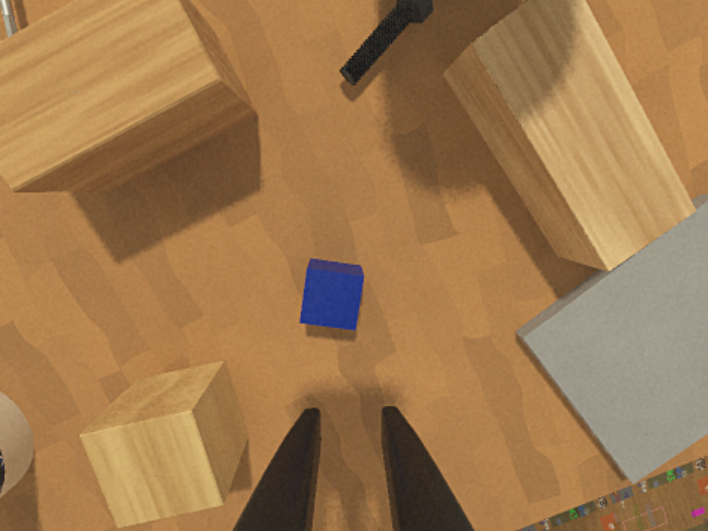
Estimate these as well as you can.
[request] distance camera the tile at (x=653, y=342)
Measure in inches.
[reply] 6.5 in
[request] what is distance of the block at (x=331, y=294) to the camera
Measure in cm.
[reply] 14.1 cm
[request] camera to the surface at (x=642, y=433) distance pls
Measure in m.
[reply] 0.174 m
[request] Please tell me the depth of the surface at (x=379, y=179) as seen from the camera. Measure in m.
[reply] 0.153 m
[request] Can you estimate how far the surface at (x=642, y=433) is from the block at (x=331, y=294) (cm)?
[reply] 16.1 cm
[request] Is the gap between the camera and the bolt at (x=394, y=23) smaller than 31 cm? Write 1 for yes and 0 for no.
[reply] 1
